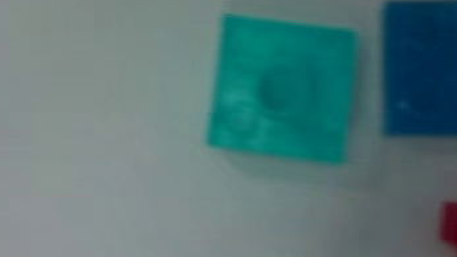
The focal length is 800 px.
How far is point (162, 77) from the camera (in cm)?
19.8
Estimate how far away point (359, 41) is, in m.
0.196
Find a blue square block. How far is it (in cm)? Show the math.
Position in the image: (453, 52)
Edge pixels: (456, 1), (456, 135)
Size in pixels = 135 - 1 = 134 px
True size ≈ 3.1 cm
Distance from the camera = focal length × true size / size in pixels = 800 × 3.1 / 134 = 18.5 cm
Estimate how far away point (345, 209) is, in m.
0.191
